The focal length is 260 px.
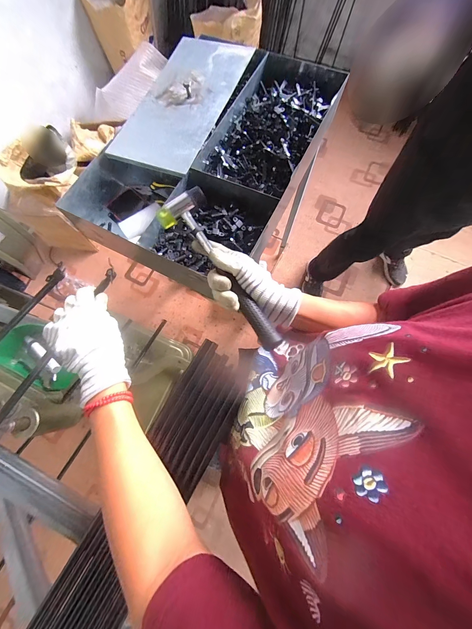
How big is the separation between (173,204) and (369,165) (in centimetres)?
179.0

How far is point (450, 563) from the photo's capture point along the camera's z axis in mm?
123

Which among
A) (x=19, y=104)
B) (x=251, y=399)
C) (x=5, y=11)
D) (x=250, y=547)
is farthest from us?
(x=19, y=104)

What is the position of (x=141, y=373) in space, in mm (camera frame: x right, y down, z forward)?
(-409, 238, 1117)

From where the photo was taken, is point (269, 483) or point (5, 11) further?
point (5, 11)

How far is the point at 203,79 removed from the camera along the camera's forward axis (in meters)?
0.580

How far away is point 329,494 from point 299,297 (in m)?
0.217

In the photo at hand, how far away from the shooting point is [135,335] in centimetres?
120.7

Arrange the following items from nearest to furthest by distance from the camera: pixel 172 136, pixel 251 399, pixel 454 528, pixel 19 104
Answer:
pixel 454 528 → pixel 251 399 → pixel 172 136 → pixel 19 104

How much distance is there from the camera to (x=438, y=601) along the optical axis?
119mm

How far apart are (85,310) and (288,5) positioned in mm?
2668

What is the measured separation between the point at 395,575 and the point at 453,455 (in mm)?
62

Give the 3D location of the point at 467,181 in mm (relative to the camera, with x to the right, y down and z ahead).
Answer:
(531, -314, 619)

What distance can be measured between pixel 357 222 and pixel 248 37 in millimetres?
1117

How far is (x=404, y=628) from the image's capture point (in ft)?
0.403

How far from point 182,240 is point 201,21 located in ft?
5.280

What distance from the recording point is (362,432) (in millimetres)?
185

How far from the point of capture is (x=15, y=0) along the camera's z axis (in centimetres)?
100.1

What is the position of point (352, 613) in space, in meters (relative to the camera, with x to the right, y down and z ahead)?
(0.053, 0.138, 0.139)

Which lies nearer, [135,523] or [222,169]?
[135,523]

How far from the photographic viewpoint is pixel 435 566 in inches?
4.92

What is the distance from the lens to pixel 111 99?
141.1 cm

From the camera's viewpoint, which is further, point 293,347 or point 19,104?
point 19,104
